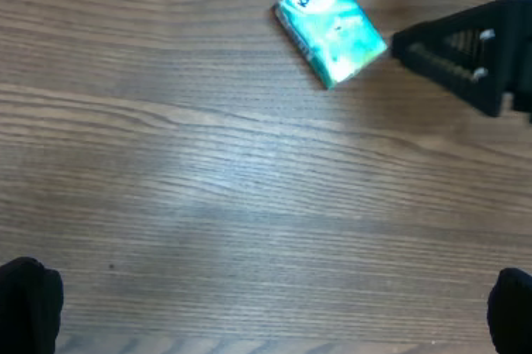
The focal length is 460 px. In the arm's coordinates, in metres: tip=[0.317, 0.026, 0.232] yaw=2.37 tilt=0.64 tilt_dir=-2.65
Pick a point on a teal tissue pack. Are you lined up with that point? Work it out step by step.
Teal tissue pack: pixel (321, 16)
Where the gripper would land if lowered straight down: (194, 221)
Offset right in the image ≈ 0.084 m
Offset up in the image ≈ 0.149 m
Image right, in the arm's axes = (cos(yaw), sin(yaw)) = (cos(2.37), sin(2.37)) = (-0.717, 0.697)
Image up, in the arm's axes = (-sin(yaw), cos(yaw)) = (-0.697, -0.717)
Move = offset right × image right + offset up × image up = 0.084 × (-0.717, 0.697) + 0.149 × (-0.697, -0.717) = (-0.164, -0.048) m
Target = tip + move = (0.317, 0.026) + (-0.164, -0.048) = (0.153, -0.022) m
Distance to move = √((-0.164)² + (-0.048)²) = 0.171 m
Lined up (within 0.02 m)? 0.171 ≥ 0.02, so no
